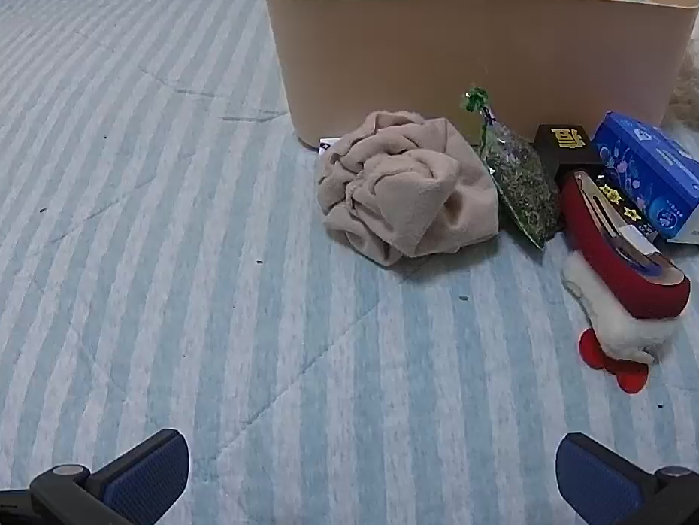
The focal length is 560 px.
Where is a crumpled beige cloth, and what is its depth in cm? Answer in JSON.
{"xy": [403, 186], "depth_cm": 25.0}
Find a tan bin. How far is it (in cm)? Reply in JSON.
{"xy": [479, 35], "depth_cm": 29.5}
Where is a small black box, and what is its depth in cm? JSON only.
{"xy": [562, 145], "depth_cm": 33.0}
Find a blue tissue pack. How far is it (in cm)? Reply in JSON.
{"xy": [666, 180], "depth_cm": 28.8}
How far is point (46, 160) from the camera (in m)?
0.361
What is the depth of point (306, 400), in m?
0.252
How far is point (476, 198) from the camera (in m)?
0.282
